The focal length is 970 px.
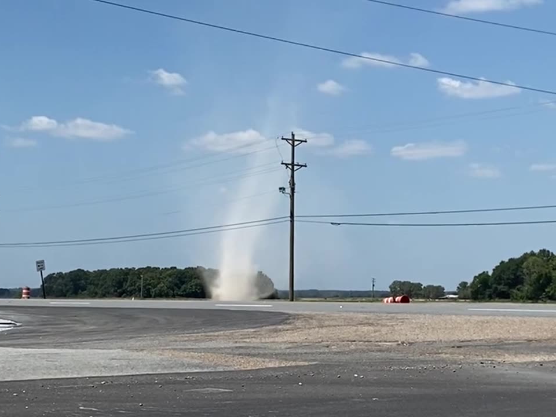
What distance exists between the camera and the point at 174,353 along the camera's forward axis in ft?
52.2

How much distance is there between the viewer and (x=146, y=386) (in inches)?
470

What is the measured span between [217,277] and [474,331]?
135 feet

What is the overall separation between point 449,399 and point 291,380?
90.5 inches

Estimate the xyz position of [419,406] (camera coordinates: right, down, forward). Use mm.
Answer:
(1537, 2156, 10562)

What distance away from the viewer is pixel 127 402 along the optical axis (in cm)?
1053

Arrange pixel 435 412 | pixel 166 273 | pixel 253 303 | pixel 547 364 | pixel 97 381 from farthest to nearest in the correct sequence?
pixel 166 273 → pixel 253 303 → pixel 547 364 → pixel 97 381 → pixel 435 412

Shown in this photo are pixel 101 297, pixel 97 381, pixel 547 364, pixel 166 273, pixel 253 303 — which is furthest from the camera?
pixel 166 273

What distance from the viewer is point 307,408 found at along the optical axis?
33.7ft

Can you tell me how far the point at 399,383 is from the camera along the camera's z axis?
12.5 meters

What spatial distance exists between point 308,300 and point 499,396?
133 feet

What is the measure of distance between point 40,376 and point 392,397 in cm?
469

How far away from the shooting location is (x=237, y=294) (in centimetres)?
5909

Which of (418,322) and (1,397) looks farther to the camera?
(418,322)

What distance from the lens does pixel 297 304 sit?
119 ft

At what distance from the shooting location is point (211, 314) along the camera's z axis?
29.5 metres

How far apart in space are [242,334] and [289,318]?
19.4 ft

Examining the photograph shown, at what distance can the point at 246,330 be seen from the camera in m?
22.1

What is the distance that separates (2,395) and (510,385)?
6.31 metres

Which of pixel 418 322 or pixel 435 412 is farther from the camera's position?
pixel 418 322

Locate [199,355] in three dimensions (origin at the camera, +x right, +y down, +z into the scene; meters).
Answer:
(-1.27, 2.38, 15.60)

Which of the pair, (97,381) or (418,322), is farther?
(418,322)

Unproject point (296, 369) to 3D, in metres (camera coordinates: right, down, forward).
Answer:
(0.26, 2.34, 14.05)
